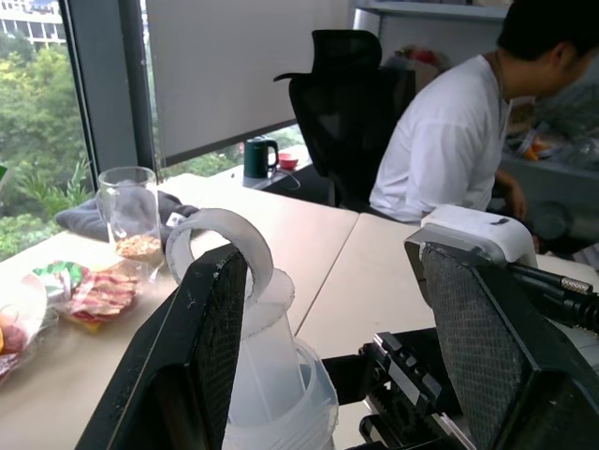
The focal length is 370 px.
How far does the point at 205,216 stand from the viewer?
0.10m

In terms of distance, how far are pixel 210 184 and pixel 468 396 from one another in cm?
68.2

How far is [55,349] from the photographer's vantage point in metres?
0.34

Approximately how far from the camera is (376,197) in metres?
0.96

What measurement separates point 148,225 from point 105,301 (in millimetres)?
111

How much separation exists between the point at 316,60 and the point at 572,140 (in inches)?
38.62

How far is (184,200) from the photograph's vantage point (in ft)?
2.14

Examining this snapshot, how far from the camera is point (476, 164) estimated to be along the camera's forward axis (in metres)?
0.86

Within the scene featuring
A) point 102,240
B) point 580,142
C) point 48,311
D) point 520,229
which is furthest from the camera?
point 580,142

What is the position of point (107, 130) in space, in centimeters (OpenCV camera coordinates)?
(-46.8, -23.6, 90.0)

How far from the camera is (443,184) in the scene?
84.2 centimetres

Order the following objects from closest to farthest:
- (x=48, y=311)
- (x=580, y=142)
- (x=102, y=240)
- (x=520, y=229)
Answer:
(x=520, y=229) < (x=48, y=311) < (x=102, y=240) < (x=580, y=142)

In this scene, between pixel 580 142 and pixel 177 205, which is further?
pixel 580 142

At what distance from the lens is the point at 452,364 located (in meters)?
0.08

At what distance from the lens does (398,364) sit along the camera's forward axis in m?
0.14

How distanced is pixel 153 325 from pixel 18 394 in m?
0.34

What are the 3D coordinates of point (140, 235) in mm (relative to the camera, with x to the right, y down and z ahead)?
(-192, 11, 449)

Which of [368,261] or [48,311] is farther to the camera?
[368,261]

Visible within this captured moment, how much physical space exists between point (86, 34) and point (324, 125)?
23.89 inches

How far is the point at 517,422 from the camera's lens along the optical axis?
6.3 centimetres

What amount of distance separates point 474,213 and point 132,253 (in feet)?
1.29

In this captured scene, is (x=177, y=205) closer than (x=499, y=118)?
Yes

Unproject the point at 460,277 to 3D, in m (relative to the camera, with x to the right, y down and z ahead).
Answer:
(0.035, 0.011, 0.081)
